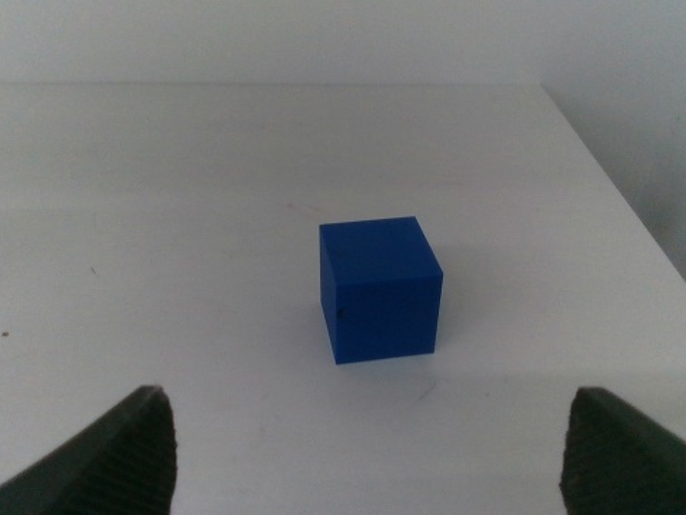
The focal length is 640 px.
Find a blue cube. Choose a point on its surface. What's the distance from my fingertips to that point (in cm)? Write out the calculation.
Where the fingertips would meet: pixel (369, 435), depth ≈ 11.9 cm
Blue cube: pixel (376, 291), depth ≈ 28.8 cm
Ahead = object depth - fingertip depth = 28.8 - 11.9 = 16.9 cm
Right of the fingertips ≈ 1.4 cm
Down from the fingertips ≈ -1.9 cm
Distance = √(ahead² + right² + down²) = √(16.9² + 1.4² + (-1.9)²) = 17.1 cm
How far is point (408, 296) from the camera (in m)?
0.293
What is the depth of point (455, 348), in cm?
32.3
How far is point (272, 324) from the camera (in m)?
0.338
